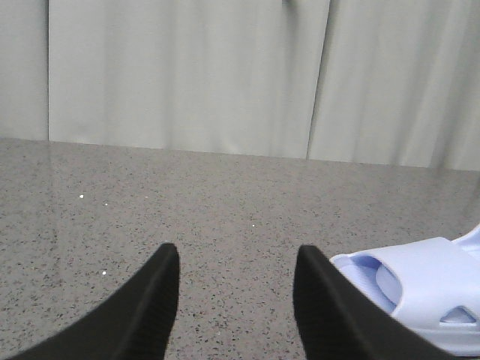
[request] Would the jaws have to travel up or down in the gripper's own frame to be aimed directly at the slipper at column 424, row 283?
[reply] Down
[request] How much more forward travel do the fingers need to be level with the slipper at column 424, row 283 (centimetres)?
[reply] About 12.9 cm
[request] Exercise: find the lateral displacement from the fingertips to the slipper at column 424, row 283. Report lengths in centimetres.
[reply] 13.8 cm right
